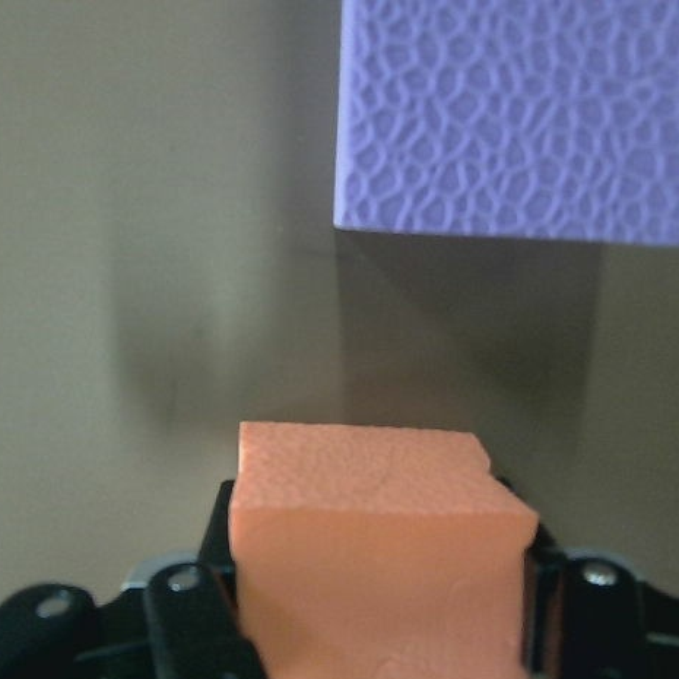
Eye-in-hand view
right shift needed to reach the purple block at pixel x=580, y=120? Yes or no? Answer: yes
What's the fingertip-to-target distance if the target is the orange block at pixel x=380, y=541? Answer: 4.2 centimeters
